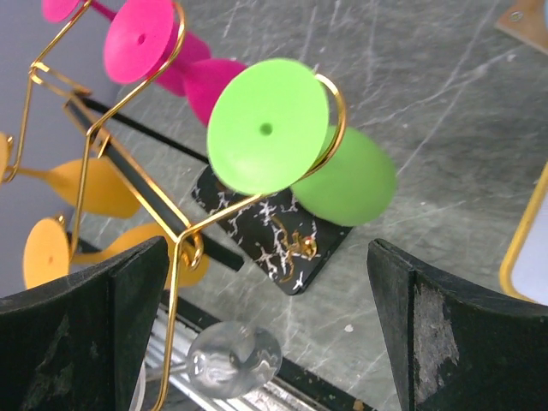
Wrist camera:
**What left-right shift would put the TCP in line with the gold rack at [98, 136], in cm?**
left: 15.1 cm

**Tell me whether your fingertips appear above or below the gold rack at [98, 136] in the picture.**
below

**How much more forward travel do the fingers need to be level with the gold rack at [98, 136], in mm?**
139 mm

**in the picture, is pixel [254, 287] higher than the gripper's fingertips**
no

